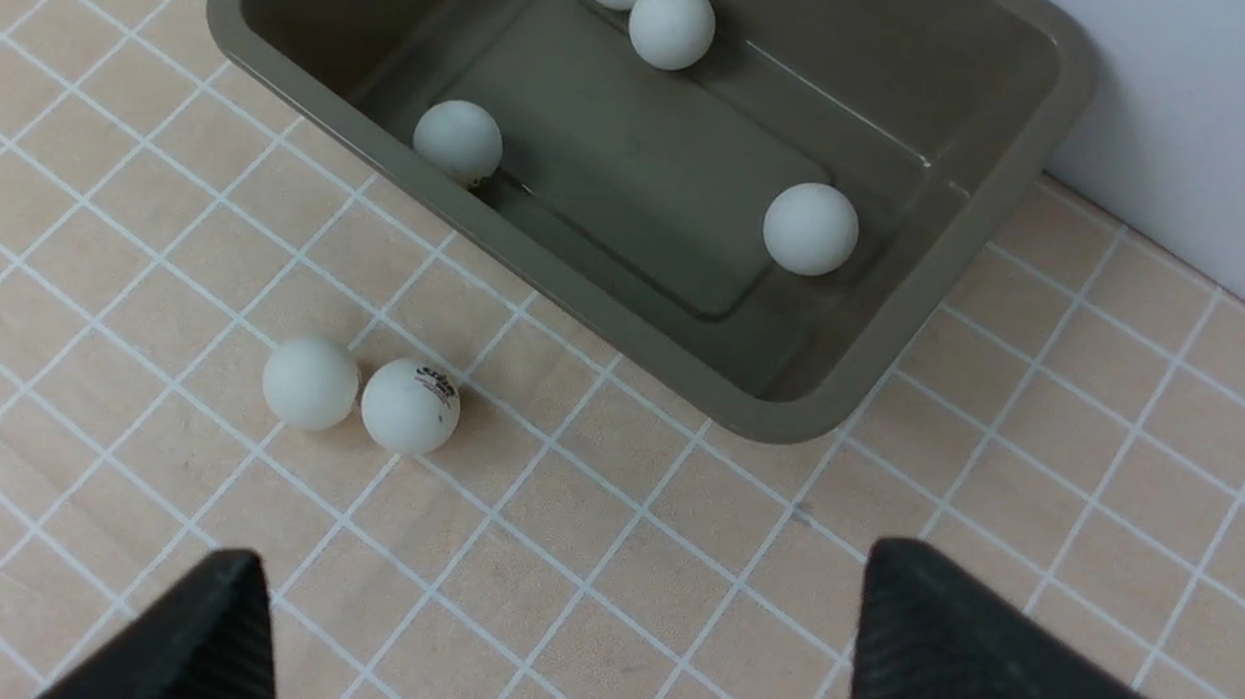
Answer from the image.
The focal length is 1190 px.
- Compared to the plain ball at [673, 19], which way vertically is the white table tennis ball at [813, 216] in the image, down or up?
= down
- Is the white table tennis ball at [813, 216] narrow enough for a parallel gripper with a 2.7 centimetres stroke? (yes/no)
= no
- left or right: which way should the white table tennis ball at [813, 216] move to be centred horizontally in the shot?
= left
